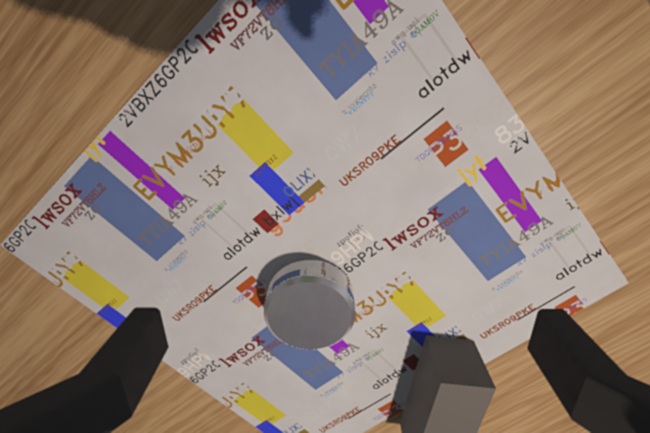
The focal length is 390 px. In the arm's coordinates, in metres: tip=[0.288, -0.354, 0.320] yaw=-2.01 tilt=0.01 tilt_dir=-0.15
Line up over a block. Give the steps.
Block: pixel (448, 389)
Going straight down, the gripper lands at: (338, 137)
Offset right in the picture ~ 0.102 m
Offset up in the picture ~ -0.216 m
Picture right, in the arm's axes = (cos(yaw), sin(yaw)) = (cos(-2.01), sin(-2.01)) = (-0.425, -0.905)
Picture up, in the arm's axes = (-sin(yaw), cos(yaw)) = (0.905, -0.425)
Move = offset right * picture right + offset up * picture up = 0.102 * (-0.425, -0.905) + (-0.216) * (0.905, -0.425) = (-0.239, -0.001) m
Target = tip + move = (0.288, -0.354) + (-0.239, -0.001) = (0.049, -0.355) m
Length of the move = sqrt((-0.239)**2 + (-0.001)**2) = 0.239 m
Lined up to begin with (within 0.02 m)? 0.239 >= 0.02, so no
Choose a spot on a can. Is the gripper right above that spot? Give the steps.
Can: pixel (310, 305)
Going straight down, the gripper lands at: (338, 137)
Offset right in the picture ~ -0.024 m
Offset up in the picture ~ -0.144 m
Picture right, in the arm's axes = (cos(yaw), sin(yaw)) = (cos(-2.01), sin(-2.01)) = (-0.425, -0.905)
Picture up, in the arm's axes = (-sin(yaw), cos(yaw)) = (0.905, -0.425)
Move = offset right * picture right + offset up * picture up = -0.024 * (-0.425, -0.905) + (-0.144) * (0.905, -0.425) = (-0.120, 0.083) m
Target = tip + move = (0.288, -0.354) + (-0.120, 0.083) = (0.168, -0.271) m
Length of the move = sqrt((-0.120)**2 + 0.083**2) = 0.146 m
Lined up (within 0.02 m)? 0.146 >= 0.02, so no
